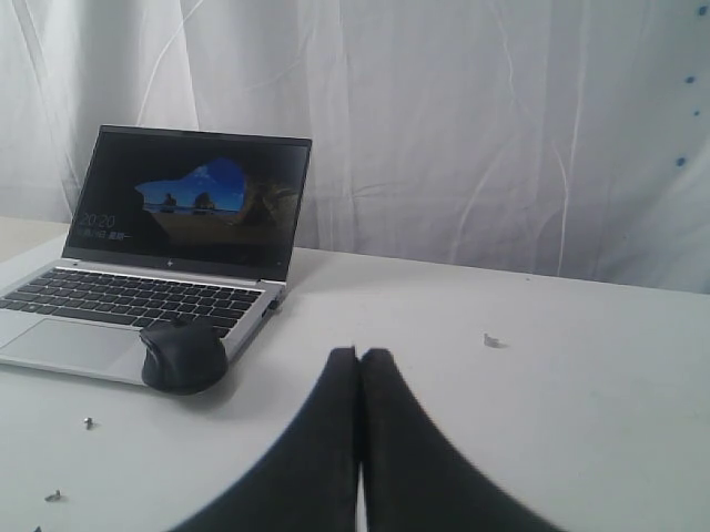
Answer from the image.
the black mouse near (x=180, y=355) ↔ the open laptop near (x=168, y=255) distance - 25.5cm
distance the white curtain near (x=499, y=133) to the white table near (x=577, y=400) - 41.0cm
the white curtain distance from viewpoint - 76.8cm
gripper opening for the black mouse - 6.8cm
